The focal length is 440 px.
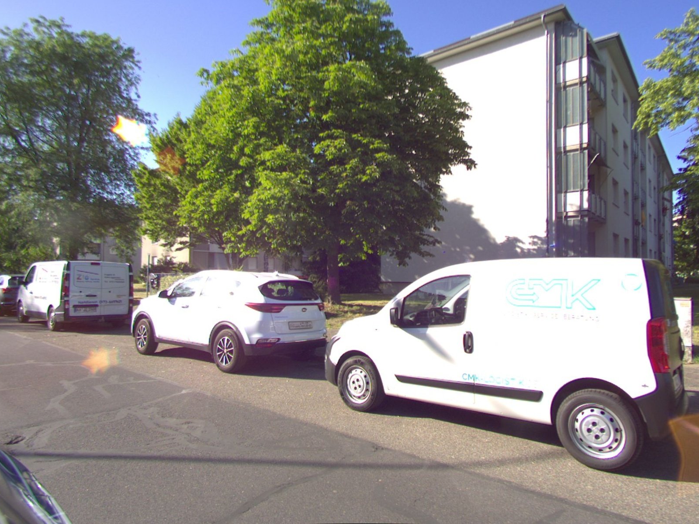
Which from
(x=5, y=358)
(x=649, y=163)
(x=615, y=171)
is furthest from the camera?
(x=649, y=163)

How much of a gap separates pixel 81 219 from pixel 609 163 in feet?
121

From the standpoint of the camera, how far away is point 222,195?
13.3m

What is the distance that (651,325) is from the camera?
3203 millimetres

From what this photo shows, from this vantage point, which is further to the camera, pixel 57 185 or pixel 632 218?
pixel 57 185

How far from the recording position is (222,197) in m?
13.0

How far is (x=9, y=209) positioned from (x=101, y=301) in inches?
939

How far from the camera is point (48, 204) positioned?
31.2 metres

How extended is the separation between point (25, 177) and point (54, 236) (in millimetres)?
4713

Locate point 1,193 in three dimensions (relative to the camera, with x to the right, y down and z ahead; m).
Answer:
(-25.56, -4.93, 33.15)

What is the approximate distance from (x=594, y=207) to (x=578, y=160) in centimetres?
206

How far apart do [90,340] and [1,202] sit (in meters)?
30.1

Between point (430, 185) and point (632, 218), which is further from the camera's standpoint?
point (632, 218)

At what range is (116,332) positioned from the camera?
42.7 feet

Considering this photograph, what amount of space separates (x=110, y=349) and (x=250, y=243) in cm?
520

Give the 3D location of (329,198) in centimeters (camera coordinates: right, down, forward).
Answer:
(-51, -162, 1136)

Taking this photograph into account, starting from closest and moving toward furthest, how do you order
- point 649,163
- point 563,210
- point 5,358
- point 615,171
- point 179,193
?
point 5,358, point 563,210, point 179,193, point 615,171, point 649,163

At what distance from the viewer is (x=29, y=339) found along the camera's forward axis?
11.3 meters

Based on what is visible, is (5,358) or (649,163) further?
(649,163)

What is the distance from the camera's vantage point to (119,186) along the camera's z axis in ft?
118

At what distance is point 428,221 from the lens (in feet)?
44.5

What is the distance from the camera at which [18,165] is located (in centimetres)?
3234

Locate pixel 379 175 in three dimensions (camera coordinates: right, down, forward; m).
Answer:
(0.75, -2.08, 10.77)
